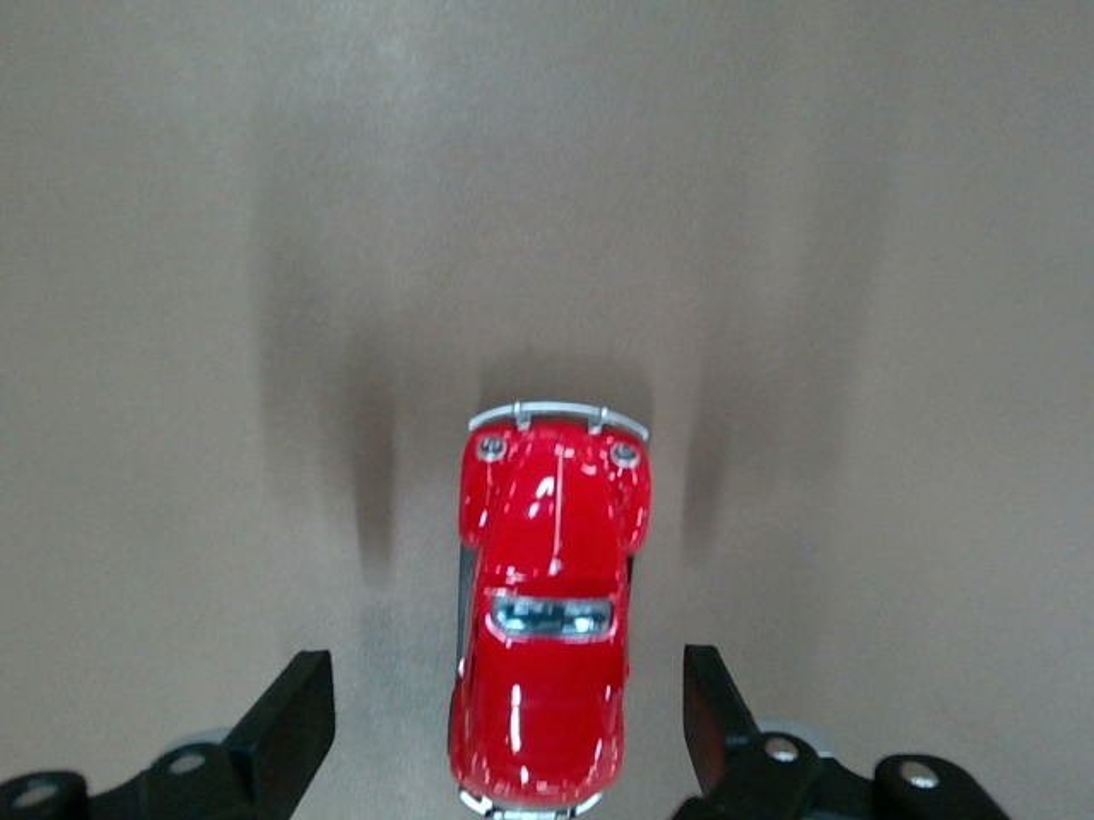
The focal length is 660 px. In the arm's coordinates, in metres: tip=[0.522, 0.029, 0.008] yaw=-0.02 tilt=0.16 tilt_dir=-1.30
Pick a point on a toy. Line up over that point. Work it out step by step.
Toy: at (544, 617)
Where the gripper would land: (510, 667)
Offset right in the picture ~ 0.009 m
Offset up in the picture ~ 0.020 m
Picture right, in the arm's axes = (cos(yaw), sin(yaw)) = (cos(-0.02), sin(-0.02)) = (1.000, -0.020)
Picture up, in the arm's axes = (-sin(yaw), cos(yaw)) = (0.020, 1.000)
Move = offset right * picture right + offset up * picture up = 0.009 * (1.000, -0.020) + 0.020 * (0.020, 1.000) = (0.009, 0.020) m
Goal = tip + move = (0.522, 0.029) + (0.009, 0.020) = (0.531, 0.049) m
Length of the move = sqrt(0.009**2 + 0.020**2) = 0.022 m
Lined up already (within 0.02 m)? 0.022 >= 0.02, so no
